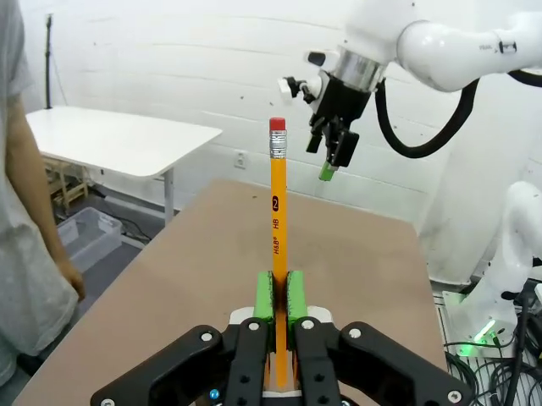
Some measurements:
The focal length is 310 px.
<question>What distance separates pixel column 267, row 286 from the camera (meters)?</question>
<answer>0.13 meters</answer>
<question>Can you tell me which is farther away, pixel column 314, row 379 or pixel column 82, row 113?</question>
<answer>pixel column 82, row 113</answer>
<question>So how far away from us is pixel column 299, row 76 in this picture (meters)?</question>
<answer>1.55 meters</answer>
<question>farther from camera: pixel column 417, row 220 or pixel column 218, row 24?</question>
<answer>pixel column 417, row 220</answer>
